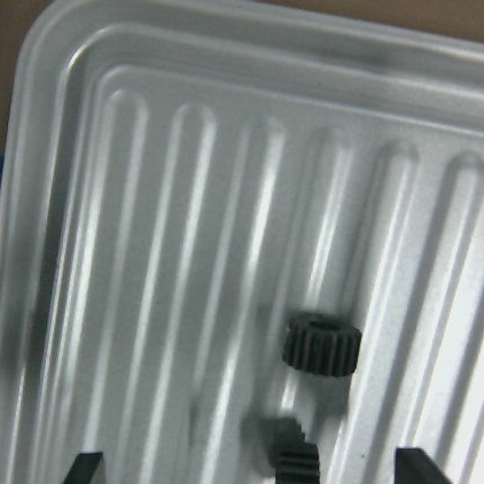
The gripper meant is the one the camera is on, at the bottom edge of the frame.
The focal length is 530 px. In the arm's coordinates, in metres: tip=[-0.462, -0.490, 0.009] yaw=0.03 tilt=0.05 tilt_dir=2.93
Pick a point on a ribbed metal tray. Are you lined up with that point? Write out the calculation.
Ribbed metal tray: at (224, 169)
Where the gripper would land: (246, 447)
Gap right in the image ≈ -0.005 m
Gap up in the image ≈ 0.089 m
Image right, in the arm's axes = (cos(yaw), sin(yaw)) = (cos(0.03), sin(0.03)) = (1.000, 0.030)
Image up, in the arm's axes = (-sin(yaw), cos(yaw)) = (-0.030, 1.000)
Move = gap right · image right + gap up · image up = -0.005 · (1.000, 0.030) + 0.089 · (-0.030, 1.000) = (-0.008, 0.089) m
Goal = tip + move = (-0.462, -0.490) + (-0.008, 0.089) = (-0.470, -0.401) m
Length of the move = √((-0.008)² + 0.089²) = 0.089 m
Lined up (within 0.02 m)? 0.089 ≥ 0.02, so no
